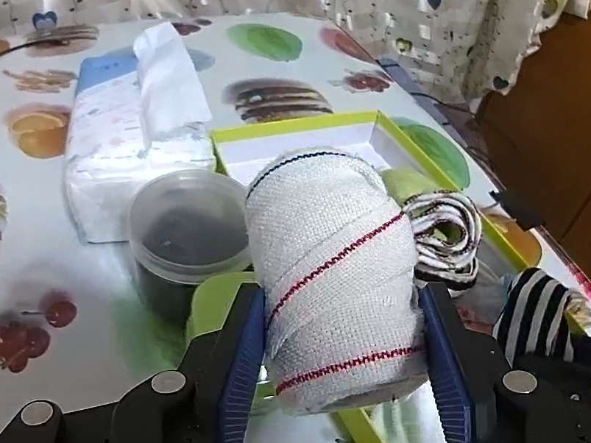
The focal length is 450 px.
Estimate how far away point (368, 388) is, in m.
0.099
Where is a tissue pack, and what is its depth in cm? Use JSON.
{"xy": [113, 160], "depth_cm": 22.4}
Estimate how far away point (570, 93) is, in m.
0.945
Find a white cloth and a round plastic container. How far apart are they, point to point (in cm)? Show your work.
White cloth: at (330, 241), depth: about 11.4 cm
Round plastic container: at (187, 227), depth: about 21.2 cm
Difference in the image plane: about 7.2 cm
Depth difference = 21.2 - 11.4 = 9.8 cm
Total distance = sqrt(difference in the image plane^2 + depth difference^2) = sqrt(7.2^2 + 9.8^2) = 12.2 cm
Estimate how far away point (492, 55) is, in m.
0.992
